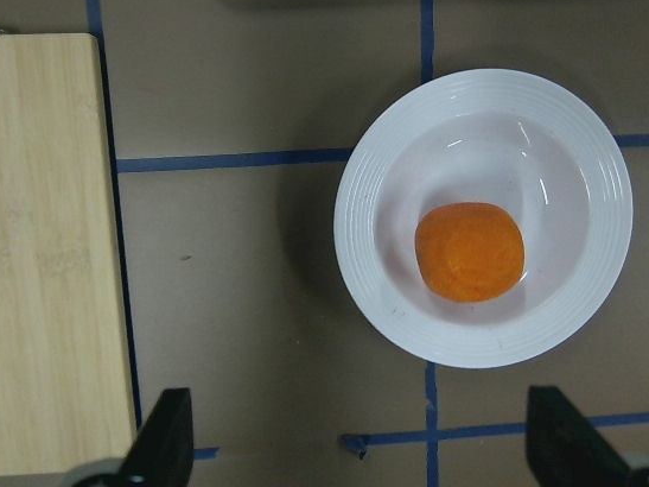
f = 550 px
how much further forward from the gripper tips to the orange
(Unit: millimetres) Leave out the unit.
=> 211
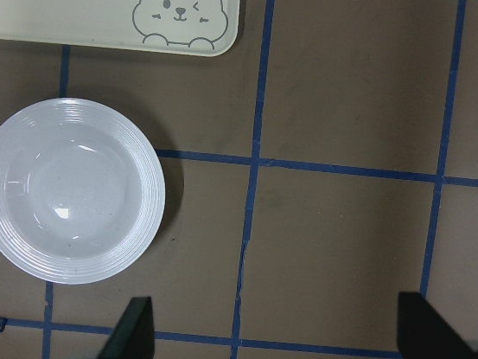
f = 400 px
how much further forward from the gripper tips to the tray at (170, 2)
(Unit: millimetres) Leave out the unit.
=> 354
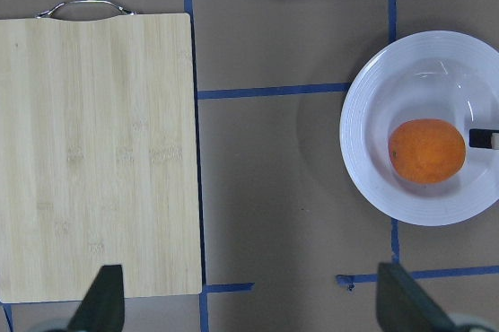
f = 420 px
how much further forward from the gripper tips to the orange
(Unit: millimetres) Leave out the unit.
=> 288
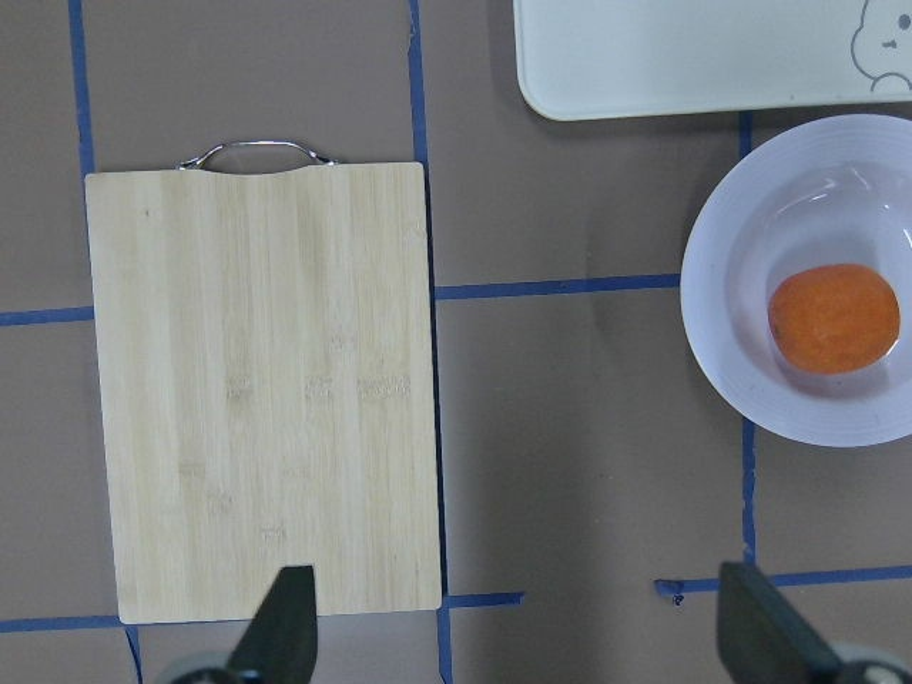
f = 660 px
how much further forward from the gripper tips to the plate at (821, 195)
(Unit: millimetres) Leave out the unit.
=> 330
